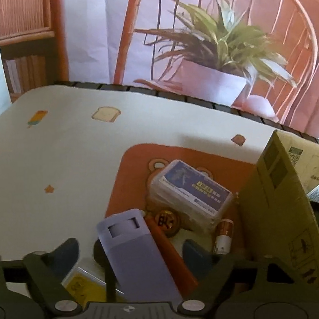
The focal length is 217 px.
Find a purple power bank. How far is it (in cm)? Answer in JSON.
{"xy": [137, 255], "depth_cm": 16.4}
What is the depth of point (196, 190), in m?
0.215
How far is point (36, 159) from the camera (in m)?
0.267
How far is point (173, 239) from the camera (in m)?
0.207
